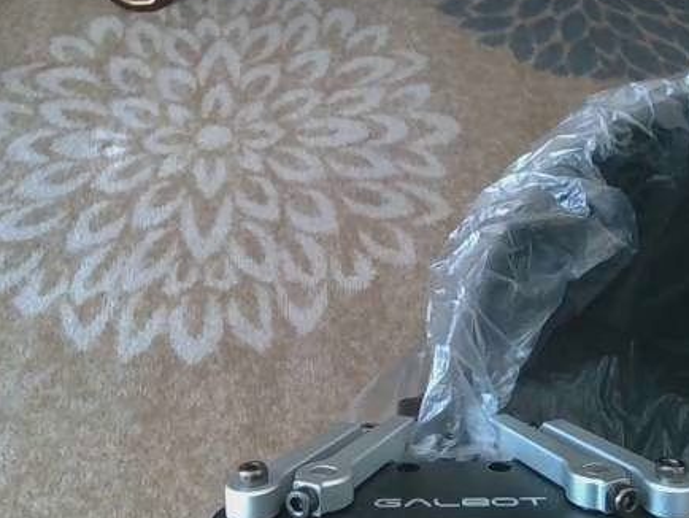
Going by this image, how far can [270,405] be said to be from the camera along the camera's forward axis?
1.501ft

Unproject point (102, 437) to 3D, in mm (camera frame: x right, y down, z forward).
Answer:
(-167, 124, 450)

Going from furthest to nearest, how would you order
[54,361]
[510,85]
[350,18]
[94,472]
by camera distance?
[350,18]
[510,85]
[54,361]
[94,472]

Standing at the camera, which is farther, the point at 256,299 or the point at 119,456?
the point at 256,299

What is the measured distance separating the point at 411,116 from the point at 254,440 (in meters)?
0.334

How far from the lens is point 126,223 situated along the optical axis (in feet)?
1.789

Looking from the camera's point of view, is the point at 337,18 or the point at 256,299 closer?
the point at 256,299

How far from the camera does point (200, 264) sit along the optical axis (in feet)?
1.714

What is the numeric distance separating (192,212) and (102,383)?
0.523ft

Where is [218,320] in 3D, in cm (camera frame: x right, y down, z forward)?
(-9.6, 4.7, 49.5)

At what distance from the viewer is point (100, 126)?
1.981 feet

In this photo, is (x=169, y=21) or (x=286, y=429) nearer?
(x=286, y=429)

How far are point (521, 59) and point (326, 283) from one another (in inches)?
13.11

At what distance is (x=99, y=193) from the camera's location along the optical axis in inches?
22.17

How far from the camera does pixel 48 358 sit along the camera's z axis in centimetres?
48.3

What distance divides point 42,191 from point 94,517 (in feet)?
0.935

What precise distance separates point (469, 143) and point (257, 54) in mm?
238

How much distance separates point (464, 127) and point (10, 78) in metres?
0.443

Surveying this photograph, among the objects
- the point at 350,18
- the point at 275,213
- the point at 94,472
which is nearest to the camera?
the point at 94,472

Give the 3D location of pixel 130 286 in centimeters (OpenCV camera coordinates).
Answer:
(-16.7, 2.2, 51.3)

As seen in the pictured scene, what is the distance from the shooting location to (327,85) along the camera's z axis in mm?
628

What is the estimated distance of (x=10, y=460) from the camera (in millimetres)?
444

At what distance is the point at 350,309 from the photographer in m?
0.496
